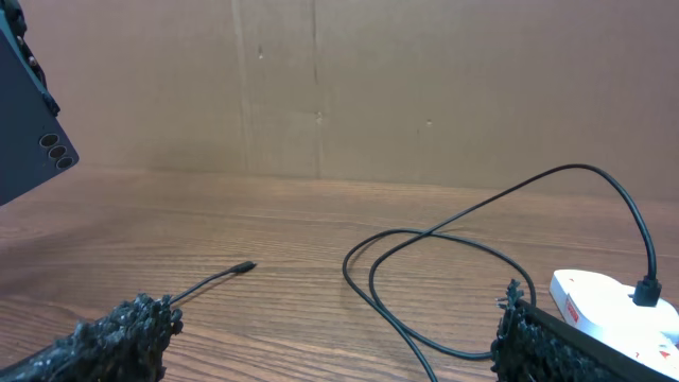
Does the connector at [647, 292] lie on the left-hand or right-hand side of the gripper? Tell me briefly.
That's right.
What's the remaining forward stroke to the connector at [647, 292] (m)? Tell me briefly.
0.134 m along the approach axis.
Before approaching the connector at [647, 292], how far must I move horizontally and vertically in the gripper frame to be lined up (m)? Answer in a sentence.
It's 0.236 m right and 0.108 m down in the gripper's frame.
